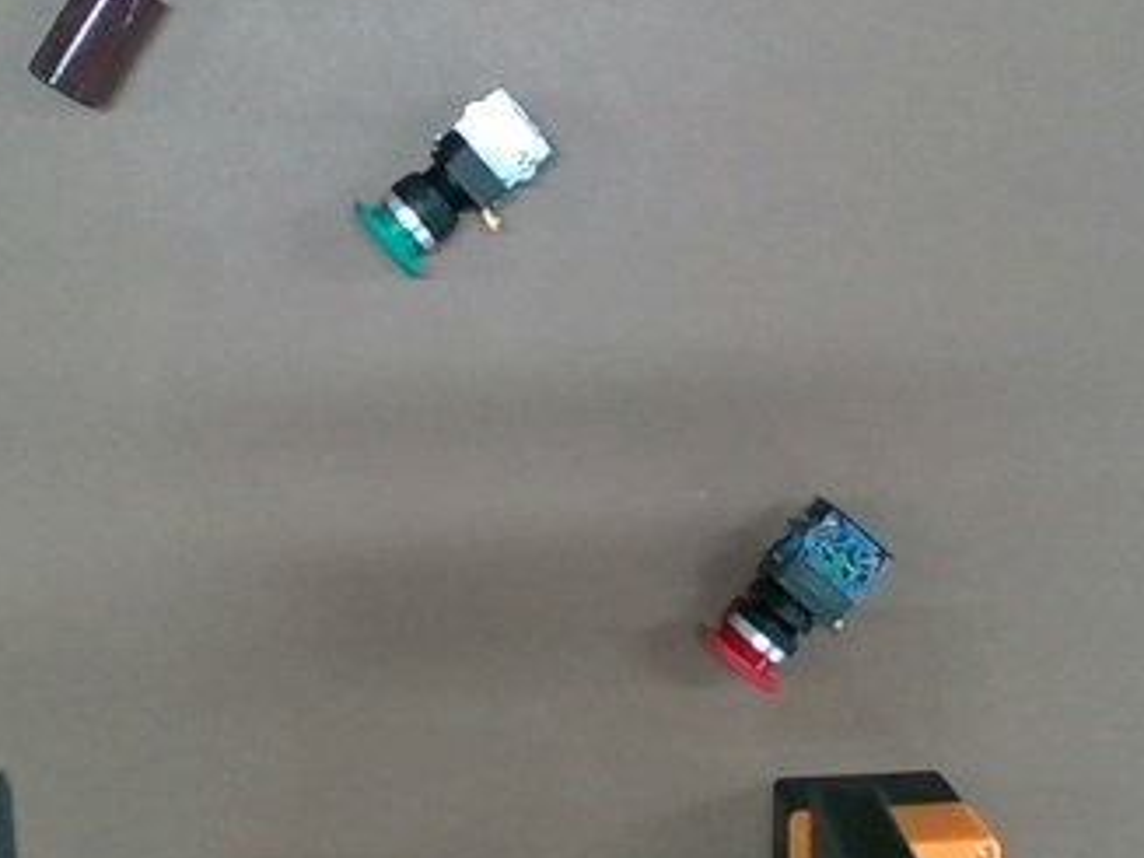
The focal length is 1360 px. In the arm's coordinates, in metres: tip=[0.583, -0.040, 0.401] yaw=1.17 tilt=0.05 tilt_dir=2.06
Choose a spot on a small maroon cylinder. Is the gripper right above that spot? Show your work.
Small maroon cylinder: pixel (110, 15)
Spot straight below the gripper: (449, 388)
Gap right in the image ≈ -0.127 m
Gap up in the image ≈ 0.150 m
Image right, in the arm's axes = (cos(yaw), sin(yaw)) = (cos(1.17), sin(1.17)) = (0.390, 0.921)
Image up, in the arm's axes = (-sin(yaw), cos(yaw)) = (-0.921, 0.390)
Move = gap right × image right + gap up × image up = -0.127 × (0.390, 0.921) + 0.150 × (-0.921, 0.390) = (-0.188, -0.058) m
Target = tip + move = (0.583, -0.040) + (-0.188, -0.058) = (0.395, -0.098) m
Length of the move = √((-0.188)² + (-0.058)²) = 0.197 m
Lined up (within 0.02 m)? 0.197 ≥ 0.02, so no
